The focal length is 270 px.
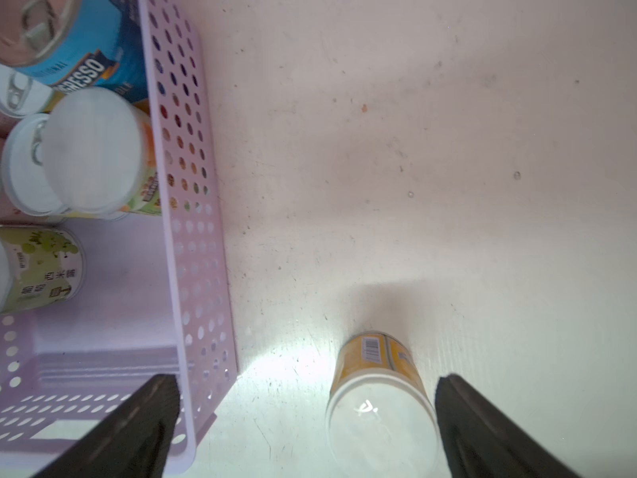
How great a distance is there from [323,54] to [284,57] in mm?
36

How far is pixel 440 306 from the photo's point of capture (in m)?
0.222

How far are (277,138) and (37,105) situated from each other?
194mm

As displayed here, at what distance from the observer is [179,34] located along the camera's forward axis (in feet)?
0.694

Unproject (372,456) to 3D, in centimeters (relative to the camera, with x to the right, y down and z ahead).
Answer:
(3.2, 12.1, 16.0)

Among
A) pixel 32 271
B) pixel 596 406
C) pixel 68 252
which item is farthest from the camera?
pixel 68 252

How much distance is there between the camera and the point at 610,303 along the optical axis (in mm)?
204

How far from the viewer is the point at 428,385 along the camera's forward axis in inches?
8.84

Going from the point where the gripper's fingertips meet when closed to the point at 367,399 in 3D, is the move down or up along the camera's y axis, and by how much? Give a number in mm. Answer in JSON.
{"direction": "down", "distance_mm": 38}

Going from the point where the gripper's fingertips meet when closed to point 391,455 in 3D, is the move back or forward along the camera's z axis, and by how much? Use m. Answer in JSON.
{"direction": "forward", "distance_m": 0.063}

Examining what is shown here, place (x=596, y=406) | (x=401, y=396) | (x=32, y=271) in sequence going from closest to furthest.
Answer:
1. (x=401, y=396)
2. (x=596, y=406)
3. (x=32, y=271)

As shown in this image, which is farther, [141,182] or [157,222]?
[157,222]

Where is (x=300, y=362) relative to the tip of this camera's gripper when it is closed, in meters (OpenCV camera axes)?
(-0.015, 0.053, 0.145)

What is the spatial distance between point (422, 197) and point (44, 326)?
0.408 metres

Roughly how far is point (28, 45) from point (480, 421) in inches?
10.84

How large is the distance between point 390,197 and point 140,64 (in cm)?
20.5

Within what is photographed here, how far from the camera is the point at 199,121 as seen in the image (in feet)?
0.743

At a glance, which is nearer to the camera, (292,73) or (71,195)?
(71,195)

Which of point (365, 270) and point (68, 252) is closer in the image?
point (365, 270)

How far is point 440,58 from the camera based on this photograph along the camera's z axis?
21.9cm

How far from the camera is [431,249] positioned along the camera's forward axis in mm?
222

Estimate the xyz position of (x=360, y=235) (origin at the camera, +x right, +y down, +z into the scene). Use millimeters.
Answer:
(36, -3, 231)

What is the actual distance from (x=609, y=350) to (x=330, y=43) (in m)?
0.315

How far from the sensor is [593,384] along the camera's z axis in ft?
0.679

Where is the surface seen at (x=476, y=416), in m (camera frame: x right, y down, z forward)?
(0.046, 0.048, 0.079)

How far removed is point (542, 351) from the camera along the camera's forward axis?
21.1 centimetres

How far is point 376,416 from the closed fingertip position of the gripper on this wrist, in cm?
8.7
